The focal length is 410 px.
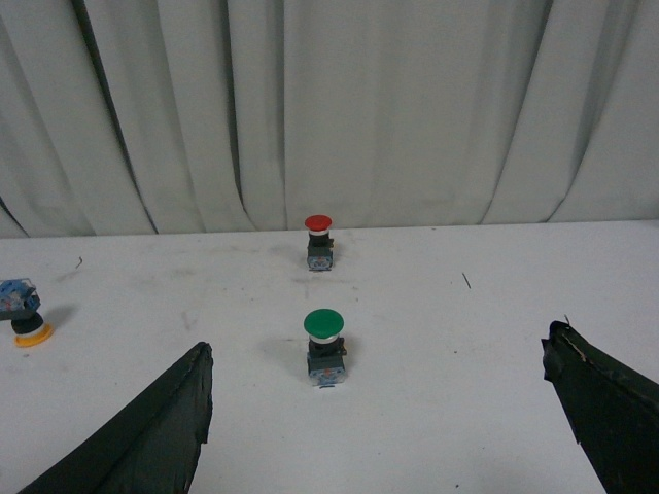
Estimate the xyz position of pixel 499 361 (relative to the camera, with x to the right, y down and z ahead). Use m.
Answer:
(0.185, 0.119, 0.444)

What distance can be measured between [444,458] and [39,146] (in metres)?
0.701

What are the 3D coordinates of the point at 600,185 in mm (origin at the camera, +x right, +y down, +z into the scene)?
(434, -106, 651)

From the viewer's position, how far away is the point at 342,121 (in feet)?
1.941

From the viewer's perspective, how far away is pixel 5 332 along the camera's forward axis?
51.4cm

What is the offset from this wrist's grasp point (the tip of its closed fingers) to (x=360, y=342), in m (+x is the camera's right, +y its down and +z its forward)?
(0.028, 0.082, 0.376)

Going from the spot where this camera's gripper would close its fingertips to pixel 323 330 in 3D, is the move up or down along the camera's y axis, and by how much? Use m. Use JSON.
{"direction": "down", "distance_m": 0.052}

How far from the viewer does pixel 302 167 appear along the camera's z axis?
2.077 ft

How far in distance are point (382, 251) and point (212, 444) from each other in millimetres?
377

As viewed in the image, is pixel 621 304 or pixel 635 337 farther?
pixel 621 304

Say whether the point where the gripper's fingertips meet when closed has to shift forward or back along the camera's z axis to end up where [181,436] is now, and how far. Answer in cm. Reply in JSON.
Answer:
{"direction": "back", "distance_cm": 1.8}

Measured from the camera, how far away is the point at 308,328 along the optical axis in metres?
0.390

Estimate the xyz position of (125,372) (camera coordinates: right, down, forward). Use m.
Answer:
(-0.227, 0.133, 0.450)

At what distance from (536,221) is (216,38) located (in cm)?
57.9

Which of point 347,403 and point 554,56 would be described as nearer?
point 347,403

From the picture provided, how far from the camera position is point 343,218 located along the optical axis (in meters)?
0.698

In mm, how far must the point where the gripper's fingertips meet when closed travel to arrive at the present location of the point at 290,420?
323

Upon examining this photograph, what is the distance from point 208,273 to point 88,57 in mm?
338

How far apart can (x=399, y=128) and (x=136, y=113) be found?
1.237 feet

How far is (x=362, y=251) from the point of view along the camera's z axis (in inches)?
25.53

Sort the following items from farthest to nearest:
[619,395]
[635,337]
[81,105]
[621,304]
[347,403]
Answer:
[81,105]
[621,304]
[635,337]
[347,403]
[619,395]

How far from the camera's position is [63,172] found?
65.1 cm

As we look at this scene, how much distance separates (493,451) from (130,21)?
63.4cm

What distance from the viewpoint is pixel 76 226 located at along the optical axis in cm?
71.8

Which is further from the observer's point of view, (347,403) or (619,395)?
(347,403)

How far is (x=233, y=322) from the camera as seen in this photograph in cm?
51.4

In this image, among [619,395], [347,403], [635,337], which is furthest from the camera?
[635,337]
